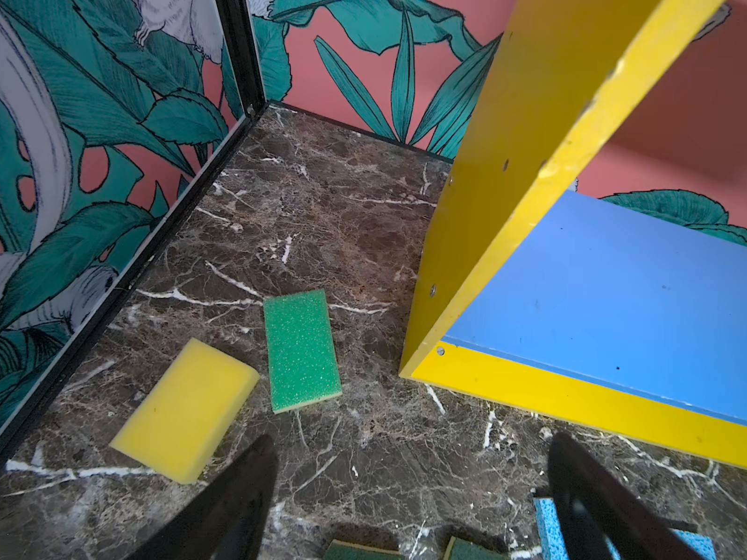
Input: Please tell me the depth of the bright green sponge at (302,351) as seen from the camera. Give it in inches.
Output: 13.3
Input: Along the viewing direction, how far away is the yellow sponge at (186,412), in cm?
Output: 28.4
